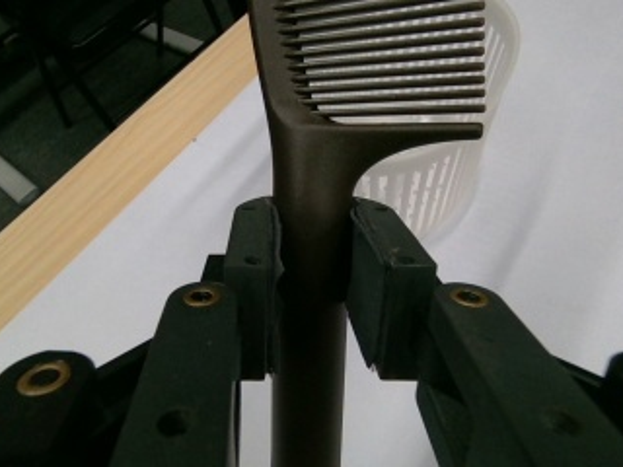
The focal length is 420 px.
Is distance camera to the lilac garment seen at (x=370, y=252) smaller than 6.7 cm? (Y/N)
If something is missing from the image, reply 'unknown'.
unknown
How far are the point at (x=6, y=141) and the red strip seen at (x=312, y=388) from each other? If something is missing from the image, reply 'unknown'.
unknown
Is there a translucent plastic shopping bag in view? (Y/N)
N
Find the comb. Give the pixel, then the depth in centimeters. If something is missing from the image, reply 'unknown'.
(x=357, y=88), 9.5 cm
